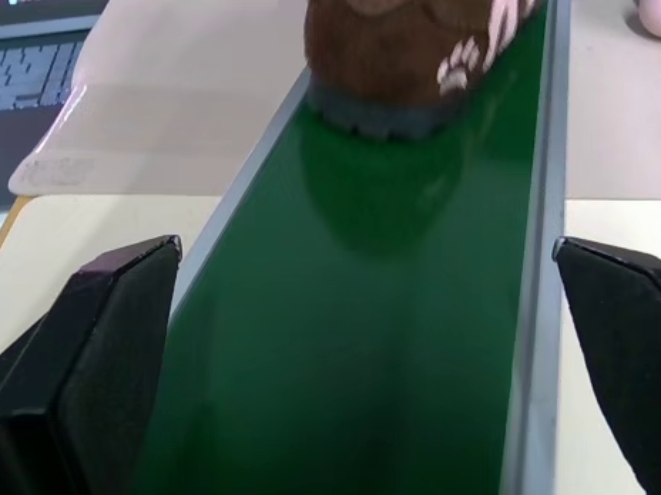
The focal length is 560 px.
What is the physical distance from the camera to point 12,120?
0.393 m

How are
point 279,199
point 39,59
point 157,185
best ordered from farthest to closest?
point 39,59 > point 157,185 > point 279,199

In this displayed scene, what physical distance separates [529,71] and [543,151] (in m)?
0.043

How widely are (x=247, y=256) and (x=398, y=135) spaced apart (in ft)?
0.213

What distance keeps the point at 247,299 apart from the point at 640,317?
0.084 meters

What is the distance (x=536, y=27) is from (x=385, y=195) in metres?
0.105

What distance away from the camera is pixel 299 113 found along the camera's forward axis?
0.189 meters

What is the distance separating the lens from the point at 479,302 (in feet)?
0.418

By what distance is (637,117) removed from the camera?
0.292 meters

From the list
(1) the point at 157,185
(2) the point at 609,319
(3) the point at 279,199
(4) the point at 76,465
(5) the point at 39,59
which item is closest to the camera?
(4) the point at 76,465

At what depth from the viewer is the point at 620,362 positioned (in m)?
0.086

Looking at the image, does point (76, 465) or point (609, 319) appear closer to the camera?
point (76, 465)

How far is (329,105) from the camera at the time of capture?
7.20 inches

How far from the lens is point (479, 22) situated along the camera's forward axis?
16.8 centimetres

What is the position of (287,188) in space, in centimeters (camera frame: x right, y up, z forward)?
(-1.3, 1.7, 16.3)

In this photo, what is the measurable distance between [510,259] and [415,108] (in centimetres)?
6.6

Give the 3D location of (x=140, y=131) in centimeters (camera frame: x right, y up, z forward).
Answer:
(-9.5, 5.8, 27.7)

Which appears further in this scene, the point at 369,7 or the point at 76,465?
the point at 369,7

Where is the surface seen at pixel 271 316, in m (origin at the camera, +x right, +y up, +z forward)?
(-0.014, -0.016, 0.129)

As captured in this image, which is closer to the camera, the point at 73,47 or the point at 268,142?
the point at 268,142

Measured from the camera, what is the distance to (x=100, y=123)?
0.283m

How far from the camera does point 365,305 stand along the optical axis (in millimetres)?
130

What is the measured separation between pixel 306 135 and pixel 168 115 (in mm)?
133
